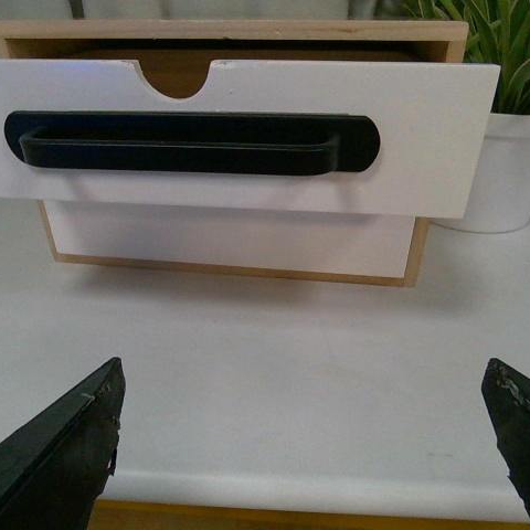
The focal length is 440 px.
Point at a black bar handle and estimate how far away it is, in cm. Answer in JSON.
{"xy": [198, 142], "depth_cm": 22.3}
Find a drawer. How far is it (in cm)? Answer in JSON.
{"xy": [426, 107], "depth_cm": 22.0}
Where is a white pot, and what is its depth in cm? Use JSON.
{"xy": [525, 148], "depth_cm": 42.9}
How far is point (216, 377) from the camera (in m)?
0.305
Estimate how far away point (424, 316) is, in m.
0.366
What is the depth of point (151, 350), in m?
0.328
